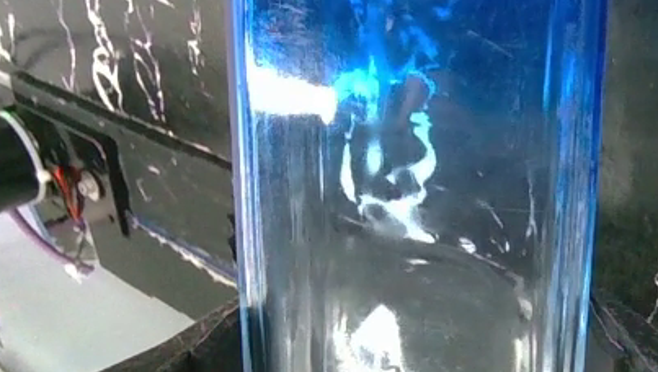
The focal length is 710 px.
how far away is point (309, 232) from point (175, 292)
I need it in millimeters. About 374 millimeters.
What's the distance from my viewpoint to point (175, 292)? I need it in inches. About 18.6 inches.
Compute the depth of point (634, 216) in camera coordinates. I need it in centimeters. About 21.1 centimeters.
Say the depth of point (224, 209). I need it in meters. About 0.392 meters.
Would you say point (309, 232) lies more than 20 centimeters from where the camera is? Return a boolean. False
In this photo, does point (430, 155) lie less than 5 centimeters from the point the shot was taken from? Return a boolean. False
